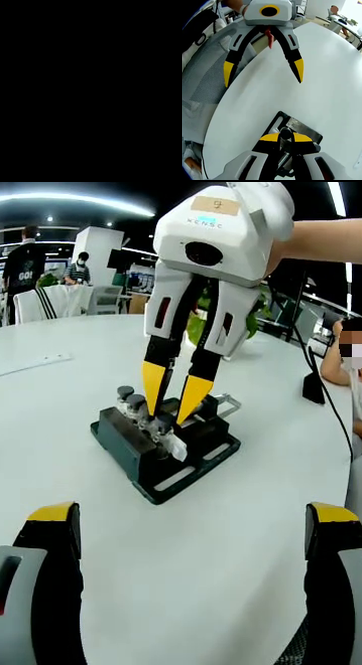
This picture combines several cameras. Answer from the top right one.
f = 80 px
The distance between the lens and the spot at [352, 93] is 7.1 inches.
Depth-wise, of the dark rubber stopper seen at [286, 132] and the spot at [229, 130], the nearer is the dark rubber stopper seen at [286, 132].
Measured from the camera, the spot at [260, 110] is 7.9 inches away.
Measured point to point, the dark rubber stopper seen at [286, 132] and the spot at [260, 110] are 4.0 inches apart.
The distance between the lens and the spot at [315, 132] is 5.0 inches.
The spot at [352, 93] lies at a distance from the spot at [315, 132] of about 9.0 inches.
